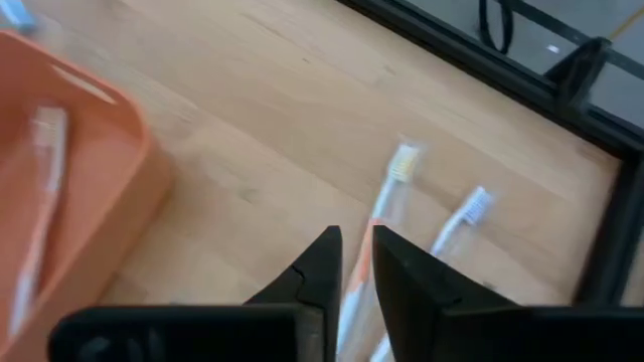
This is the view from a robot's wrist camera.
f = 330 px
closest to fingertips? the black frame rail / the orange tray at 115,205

orange tray

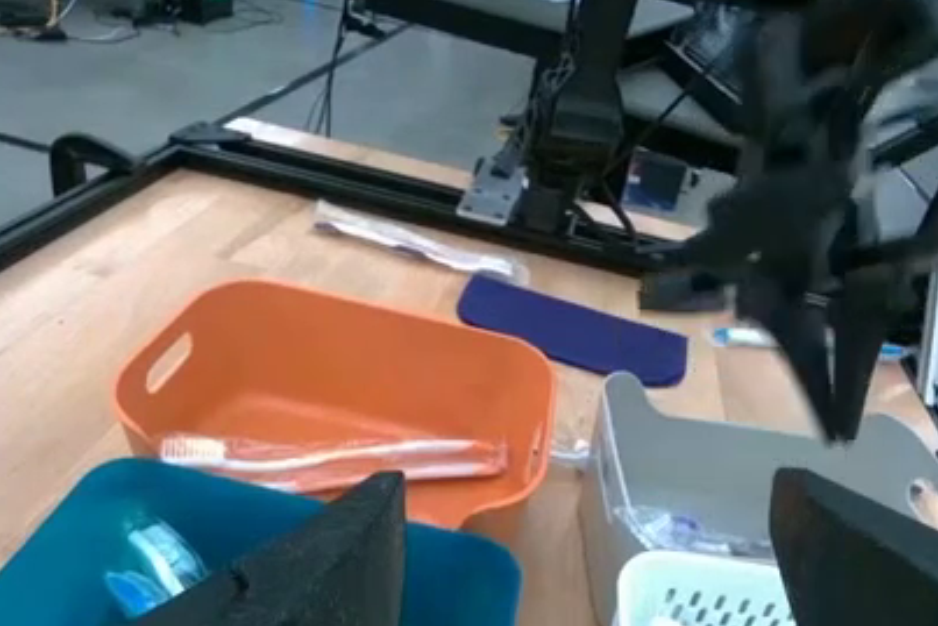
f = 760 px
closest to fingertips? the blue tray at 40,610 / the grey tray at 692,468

blue tray

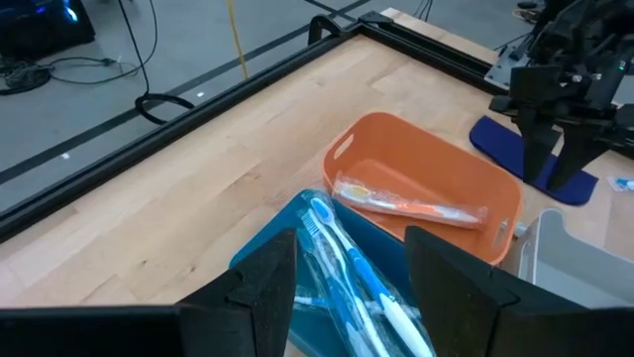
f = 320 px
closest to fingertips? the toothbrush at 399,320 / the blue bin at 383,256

toothbrush

